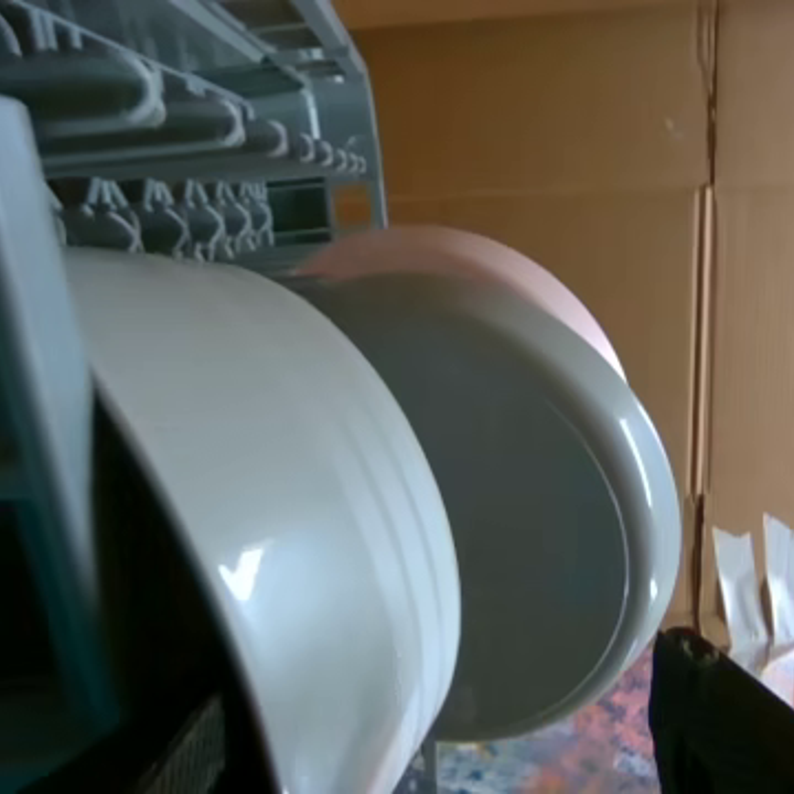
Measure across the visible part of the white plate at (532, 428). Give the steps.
Actual size: about 14.9 cm
Opposite edges: (456, 278), (581, 703)
Size in the image = sqrt((581 - 456)^2 + (703 - 278)^2) = 443 px
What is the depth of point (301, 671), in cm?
8.0
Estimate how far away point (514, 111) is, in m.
0.786
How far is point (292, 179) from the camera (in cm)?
49.7
